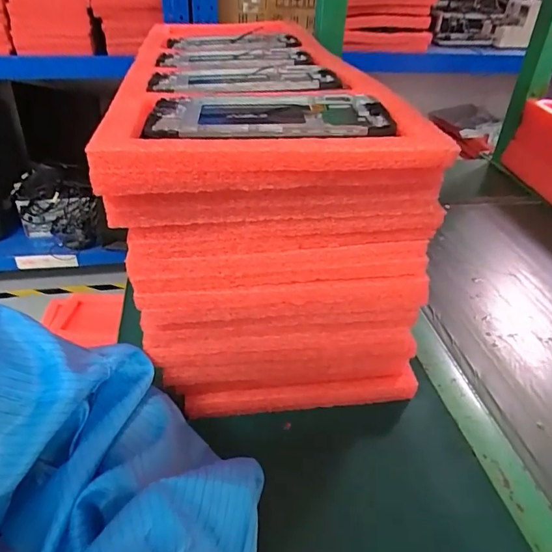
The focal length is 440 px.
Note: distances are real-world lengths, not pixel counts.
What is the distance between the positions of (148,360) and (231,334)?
6.6 centimetres

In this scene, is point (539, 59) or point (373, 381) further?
point (539, 59)

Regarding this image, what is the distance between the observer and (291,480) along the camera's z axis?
0.36m

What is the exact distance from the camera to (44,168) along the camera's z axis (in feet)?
6.03

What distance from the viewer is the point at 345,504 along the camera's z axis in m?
0.35

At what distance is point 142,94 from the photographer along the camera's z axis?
0.34 meters

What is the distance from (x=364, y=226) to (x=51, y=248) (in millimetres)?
1776

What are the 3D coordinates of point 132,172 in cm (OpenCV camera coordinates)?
(-7.8, -5.7, 24.0)

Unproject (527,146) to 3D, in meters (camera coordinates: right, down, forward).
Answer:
(0.509, -0.263, 0.893)

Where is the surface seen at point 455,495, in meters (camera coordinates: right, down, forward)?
(0.140, 0.172, 0.347)

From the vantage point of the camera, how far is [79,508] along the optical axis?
254mm

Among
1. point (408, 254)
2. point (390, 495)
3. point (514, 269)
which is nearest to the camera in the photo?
point (408, 254)

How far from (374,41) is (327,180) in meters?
1.56

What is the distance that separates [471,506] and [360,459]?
0.09m

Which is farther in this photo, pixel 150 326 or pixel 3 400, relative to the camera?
pixel 150 326

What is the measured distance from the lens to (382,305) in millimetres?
322

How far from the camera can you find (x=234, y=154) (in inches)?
9.44

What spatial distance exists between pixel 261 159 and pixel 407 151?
0.08m

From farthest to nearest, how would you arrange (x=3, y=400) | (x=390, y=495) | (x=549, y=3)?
1. (x=549, y=3)
2. (x=390, y=495)
3. (x=3, y=400)

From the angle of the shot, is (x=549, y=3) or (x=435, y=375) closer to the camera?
(x=435, y=375)

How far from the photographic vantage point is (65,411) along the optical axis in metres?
0.27

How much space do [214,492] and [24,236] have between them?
1.83m

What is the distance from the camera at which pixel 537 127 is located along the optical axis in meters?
0.86
